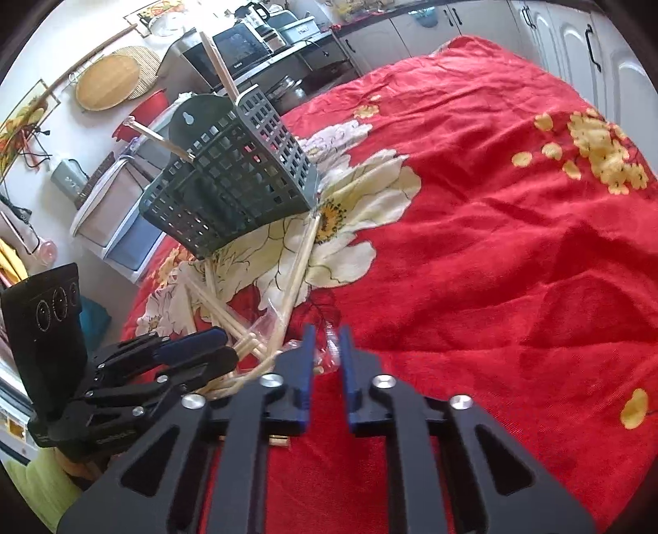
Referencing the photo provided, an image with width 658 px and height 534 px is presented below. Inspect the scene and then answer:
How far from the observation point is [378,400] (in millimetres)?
73

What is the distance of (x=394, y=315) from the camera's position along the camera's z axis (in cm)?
12.6

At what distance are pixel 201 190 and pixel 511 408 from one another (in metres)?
0.27

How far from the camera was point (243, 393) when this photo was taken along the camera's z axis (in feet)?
0.23

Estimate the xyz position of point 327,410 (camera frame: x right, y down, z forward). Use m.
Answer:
(0.001, 0.071, 0.115)

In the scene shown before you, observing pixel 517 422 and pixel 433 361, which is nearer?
pixel 517 422

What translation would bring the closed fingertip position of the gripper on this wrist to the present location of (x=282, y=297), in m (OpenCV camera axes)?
(-0.032, -0.018, 0.047)

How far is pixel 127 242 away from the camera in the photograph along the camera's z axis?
2.324ft

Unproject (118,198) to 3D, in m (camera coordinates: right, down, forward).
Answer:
(-0.756, -0.262, 0.654)

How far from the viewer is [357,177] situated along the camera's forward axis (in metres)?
0.20

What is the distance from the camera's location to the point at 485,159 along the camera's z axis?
5.56 inches

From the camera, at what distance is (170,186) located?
0.20m

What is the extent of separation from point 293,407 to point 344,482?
60 millimetres

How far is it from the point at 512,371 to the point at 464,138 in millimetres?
166

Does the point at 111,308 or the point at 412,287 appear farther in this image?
the point at 111,308

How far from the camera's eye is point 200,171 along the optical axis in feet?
0.61

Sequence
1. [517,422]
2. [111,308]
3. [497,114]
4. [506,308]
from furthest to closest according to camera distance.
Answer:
[111,308], [497,114], [506,308], [517,422]

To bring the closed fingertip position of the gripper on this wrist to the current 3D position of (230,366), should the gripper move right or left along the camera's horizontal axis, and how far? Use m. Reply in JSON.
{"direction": "left", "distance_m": 0.060}

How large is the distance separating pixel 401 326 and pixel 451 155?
0.13m

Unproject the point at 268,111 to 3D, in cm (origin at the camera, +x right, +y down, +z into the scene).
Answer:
(-5.3, -14.3, 19.1)

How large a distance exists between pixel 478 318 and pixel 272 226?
0.18 meters

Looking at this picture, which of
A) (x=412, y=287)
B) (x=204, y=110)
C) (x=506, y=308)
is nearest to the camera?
(x=506, y=308)

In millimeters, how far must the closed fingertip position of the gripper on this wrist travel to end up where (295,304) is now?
44

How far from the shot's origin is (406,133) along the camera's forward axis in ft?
0.67

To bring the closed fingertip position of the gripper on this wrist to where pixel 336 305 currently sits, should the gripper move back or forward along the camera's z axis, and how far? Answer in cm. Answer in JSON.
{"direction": "forward", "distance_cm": 2.1}

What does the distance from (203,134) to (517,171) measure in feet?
0.97

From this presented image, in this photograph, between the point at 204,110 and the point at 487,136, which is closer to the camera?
the point at 487,136
